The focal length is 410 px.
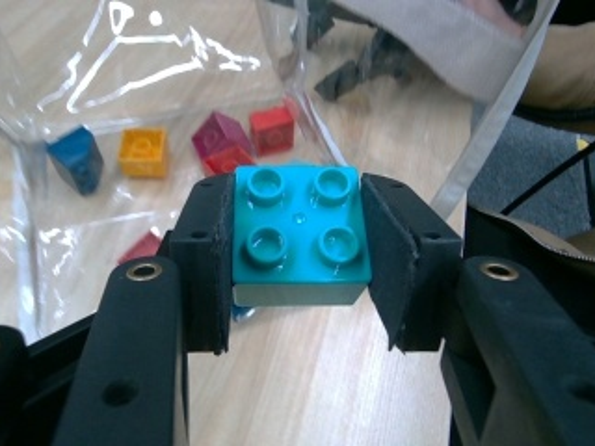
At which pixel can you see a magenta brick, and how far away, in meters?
(218, 140), 0.306 meters

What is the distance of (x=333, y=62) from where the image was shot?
1.154ft

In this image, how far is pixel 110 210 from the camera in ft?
0.94

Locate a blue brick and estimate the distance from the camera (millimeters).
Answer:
(77, 158), 268 millimeters

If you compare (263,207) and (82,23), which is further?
(82,23)

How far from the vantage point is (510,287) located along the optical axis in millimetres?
73

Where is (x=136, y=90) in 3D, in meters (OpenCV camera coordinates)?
(-0.147, -0.121, 0.358)

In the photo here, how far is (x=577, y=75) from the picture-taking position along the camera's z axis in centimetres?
34.2

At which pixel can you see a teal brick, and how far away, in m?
(302, 238), 0.111 m

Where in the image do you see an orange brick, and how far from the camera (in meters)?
(142, 151), 0.294 meters

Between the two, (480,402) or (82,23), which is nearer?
(480,402)

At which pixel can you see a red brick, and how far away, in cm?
[272, 129], 30.7 cm

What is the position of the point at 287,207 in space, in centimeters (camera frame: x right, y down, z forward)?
(-0.3, -0.5, 11.7)

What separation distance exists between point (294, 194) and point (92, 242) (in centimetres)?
20.9

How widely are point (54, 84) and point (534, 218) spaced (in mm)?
1256

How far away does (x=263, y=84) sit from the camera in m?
0.38

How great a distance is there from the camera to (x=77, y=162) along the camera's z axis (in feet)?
0.88

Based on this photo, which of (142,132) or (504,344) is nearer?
(504,344)

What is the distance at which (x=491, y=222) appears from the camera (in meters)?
0.41

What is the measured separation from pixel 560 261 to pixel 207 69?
35.7 centimetres

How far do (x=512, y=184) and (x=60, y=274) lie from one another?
49.79 inches

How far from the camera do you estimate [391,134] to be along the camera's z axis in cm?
36.2
